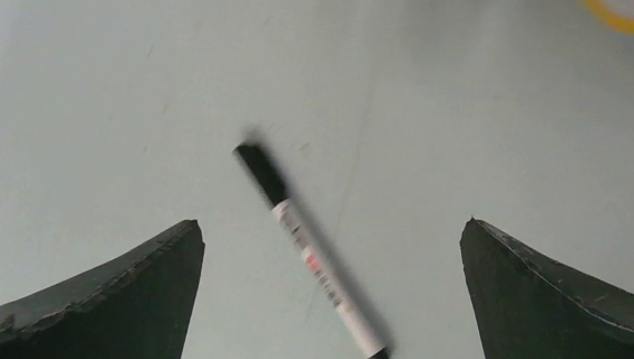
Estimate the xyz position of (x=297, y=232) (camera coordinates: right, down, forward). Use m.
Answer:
(-0.010, 0.028, 0.259)

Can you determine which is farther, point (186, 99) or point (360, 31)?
point (186, 99)

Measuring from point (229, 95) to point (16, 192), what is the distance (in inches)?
6.89

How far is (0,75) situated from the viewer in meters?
0.36

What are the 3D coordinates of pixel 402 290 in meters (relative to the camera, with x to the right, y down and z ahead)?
(0.044, 0.057, 0.247)

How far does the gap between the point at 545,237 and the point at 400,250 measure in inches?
2.78

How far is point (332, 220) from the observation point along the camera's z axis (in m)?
0.26

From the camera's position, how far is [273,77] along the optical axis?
11.12 inches

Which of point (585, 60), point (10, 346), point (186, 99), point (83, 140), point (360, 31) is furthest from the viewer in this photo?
point (83, 140)

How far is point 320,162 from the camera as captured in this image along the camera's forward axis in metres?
0.27

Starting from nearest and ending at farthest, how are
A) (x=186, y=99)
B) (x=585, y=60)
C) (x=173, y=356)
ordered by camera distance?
(x=173, y=356), (x=585, y=60), (x=186, y=99)

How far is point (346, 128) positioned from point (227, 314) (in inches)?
4.96

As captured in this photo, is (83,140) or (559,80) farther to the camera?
(83,140)

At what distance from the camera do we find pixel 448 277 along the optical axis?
24.0cm

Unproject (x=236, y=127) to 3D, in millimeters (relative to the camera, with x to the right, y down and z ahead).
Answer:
(-48, -31, 288)

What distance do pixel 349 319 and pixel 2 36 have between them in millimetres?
325

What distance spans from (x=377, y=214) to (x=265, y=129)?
0.08 m

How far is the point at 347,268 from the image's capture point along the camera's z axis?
0.26 meters

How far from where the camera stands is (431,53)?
0.827 ft

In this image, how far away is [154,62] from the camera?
12.28 inches

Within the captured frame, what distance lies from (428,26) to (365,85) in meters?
0.05

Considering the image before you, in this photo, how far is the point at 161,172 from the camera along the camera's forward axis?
0.992ft

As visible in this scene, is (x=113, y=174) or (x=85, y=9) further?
(x=85, y=9)
